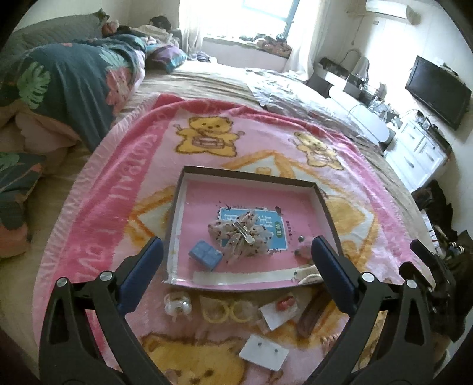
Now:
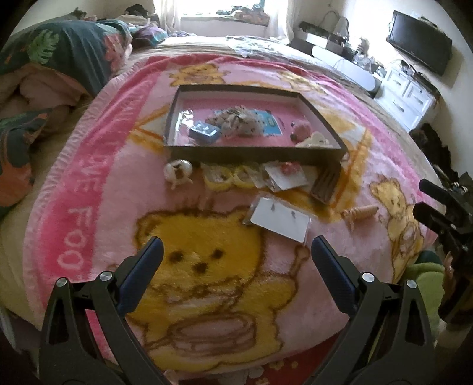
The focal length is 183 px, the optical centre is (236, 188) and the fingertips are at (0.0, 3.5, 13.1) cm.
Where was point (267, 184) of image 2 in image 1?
[259, 324]
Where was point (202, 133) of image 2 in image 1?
[203, 260]
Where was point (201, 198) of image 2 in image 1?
[197, 329]
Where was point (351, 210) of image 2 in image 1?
[329, 338]
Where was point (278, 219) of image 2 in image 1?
[262, 353]
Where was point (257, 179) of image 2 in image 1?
[252, 313]
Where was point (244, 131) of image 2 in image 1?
[248, 253]
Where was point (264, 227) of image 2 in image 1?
[249, 360]
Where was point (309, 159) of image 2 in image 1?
[305, 286]
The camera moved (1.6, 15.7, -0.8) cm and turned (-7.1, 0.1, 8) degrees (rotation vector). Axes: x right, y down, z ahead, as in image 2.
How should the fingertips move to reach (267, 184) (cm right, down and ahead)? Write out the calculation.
In image 1: (259, 324)
Lens distortion: too large to triangulate
Depth by eye ≈ 22.5 cm
Right of the camera = (x - centre x) · depth / focal length = (267 - 236) · 22.5 / 183 = 3.8 cm
Down from the camera = (y - centre y) · depth / focal length = (184 - 188) · 22.5 / 183 = -0.5 cm
Offset = (right, down, depth) - fingertips = (3.8, -0.5, 22.5) - (0.0, 3.5, 13.1) = (3.8, -4.0, 9.4) cm
Would the fingertips close on that exact spot? no
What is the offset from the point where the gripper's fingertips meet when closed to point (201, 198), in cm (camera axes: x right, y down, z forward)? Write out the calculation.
In image 1: (197, 329)
Lens distortion: too large to triangulate
Depth by eye ≈ 21.9 cm
Right of the camera = (x - centre x) · depth / focal length = (201 - 236) · 21.9 / 183 = -4.2 cm
Down from the camera = (y - centre y) · depth / focal length = (198 - 188) · 21.9 / 183 = 1.2 cm
Offset = (right, down, depth) - fingertips = (-4.2, 1.2, 21.9) - (0.0, 3.5, 13.1) = (-4.2, -2.3, 8.8) cm
Would the fingertips close on that exact spot? no
